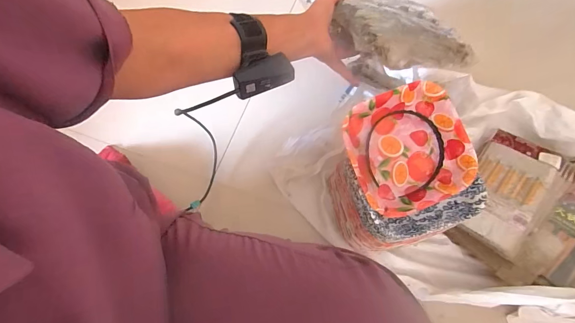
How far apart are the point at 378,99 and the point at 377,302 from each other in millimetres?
345

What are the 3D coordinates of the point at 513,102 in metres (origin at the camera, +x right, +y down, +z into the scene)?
(0.485, -0.128, 0.683)

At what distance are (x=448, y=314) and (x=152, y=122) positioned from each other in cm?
70.9

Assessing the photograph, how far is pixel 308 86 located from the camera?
2.323 ft

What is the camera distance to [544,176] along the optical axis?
1.996ft

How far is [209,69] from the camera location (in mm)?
351

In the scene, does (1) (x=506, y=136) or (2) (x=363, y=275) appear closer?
(2) (x=363, y=275)

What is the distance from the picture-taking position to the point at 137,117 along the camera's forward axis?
27.06 inches

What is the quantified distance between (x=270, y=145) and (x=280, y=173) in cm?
7.0

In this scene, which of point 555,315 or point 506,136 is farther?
point 506,136

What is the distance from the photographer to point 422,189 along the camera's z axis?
476 mm

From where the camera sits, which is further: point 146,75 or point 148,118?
point 148,118

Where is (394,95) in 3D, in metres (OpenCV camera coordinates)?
(0.161, -0.099, 0.474)

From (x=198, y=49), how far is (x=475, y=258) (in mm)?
617

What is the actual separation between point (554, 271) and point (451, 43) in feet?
1.447

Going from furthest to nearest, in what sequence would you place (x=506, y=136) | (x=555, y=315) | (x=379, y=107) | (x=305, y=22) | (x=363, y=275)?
(x=506, y=136)
(x=555, y=315)
(x=379, y=107)
(x=305, y=22)
(x=363, y=275)

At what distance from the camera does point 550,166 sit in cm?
61.4

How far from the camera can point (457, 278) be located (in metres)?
0.592

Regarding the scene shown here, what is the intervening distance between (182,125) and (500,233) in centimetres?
65.6

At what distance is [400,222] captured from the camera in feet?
1.517

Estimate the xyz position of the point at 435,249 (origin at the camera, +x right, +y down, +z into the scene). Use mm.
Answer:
(284, 169, 605)

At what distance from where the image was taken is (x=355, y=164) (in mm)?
454

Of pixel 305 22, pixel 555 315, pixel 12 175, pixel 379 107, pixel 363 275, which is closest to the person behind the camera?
pixel 12 175
